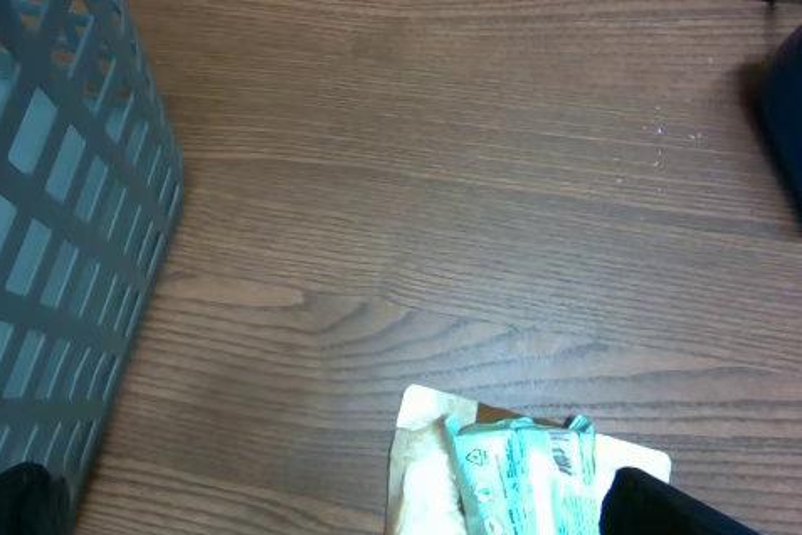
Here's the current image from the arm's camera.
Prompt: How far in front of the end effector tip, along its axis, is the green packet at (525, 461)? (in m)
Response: 0.149 m.

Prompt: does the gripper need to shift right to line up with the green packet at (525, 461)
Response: Yes.

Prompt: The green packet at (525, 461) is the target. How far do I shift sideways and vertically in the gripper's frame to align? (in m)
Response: 0.108 m right; 0.127 m down.

